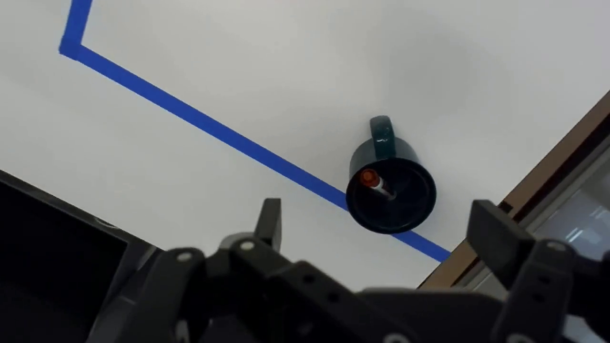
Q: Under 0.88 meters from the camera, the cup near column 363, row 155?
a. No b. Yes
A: b. Yes
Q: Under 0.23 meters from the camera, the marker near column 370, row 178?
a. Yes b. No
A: b. No
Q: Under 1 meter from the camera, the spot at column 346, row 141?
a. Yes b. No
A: a. Yes
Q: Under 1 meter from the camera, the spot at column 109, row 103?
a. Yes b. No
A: a. Yes
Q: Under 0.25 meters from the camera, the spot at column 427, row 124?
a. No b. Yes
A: a. No
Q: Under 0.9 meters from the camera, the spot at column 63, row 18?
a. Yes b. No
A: a. Yes
